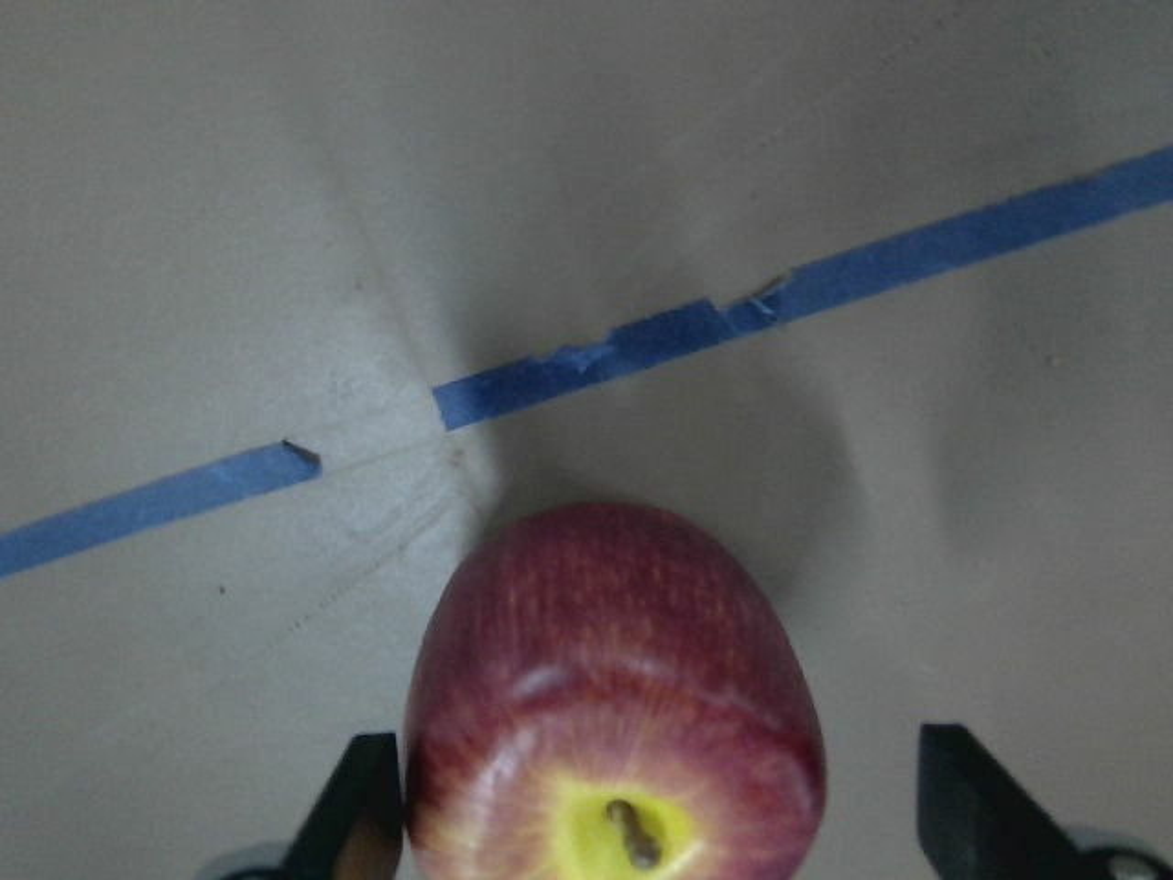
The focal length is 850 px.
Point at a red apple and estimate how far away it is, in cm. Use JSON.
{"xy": [613, 725], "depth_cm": 12.7}
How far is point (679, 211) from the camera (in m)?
0.159
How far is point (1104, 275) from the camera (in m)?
0.161
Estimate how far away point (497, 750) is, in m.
0.128
